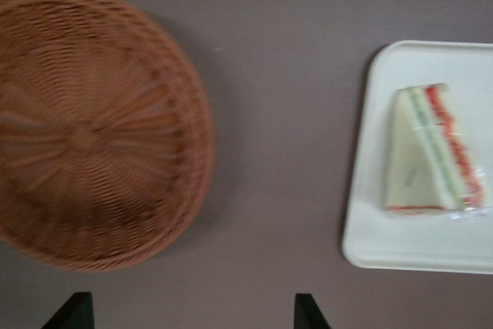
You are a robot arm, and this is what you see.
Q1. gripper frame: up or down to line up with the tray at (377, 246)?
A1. Down.

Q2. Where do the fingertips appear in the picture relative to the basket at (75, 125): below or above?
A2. Below.

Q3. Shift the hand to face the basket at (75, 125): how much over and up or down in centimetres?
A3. 15.3 cm to the left / 8.4 cm up.

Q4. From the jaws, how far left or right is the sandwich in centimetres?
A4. 23.3 cm to the right.

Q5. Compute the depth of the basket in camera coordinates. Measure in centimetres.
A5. 38.6 cm.

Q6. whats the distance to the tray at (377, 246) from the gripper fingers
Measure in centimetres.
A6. 33.8 cm.

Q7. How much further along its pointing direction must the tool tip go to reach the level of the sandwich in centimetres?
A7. 20.2 cm.

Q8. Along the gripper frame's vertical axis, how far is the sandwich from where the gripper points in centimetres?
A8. 5.6 cm up.

